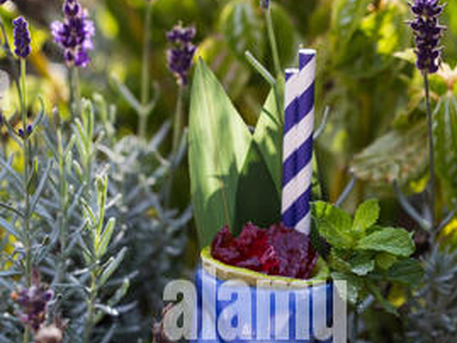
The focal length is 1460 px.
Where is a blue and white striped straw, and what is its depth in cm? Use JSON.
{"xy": [299, 143], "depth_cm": 64.5}
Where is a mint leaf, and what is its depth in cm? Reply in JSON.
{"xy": [388, 241], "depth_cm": 64.5}
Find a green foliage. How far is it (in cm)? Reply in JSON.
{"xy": [231, 160], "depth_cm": 69.1}
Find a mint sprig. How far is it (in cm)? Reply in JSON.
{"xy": [366, 252], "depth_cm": 65.0}
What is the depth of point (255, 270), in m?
0.647
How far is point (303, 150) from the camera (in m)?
0.646
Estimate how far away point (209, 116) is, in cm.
68.0
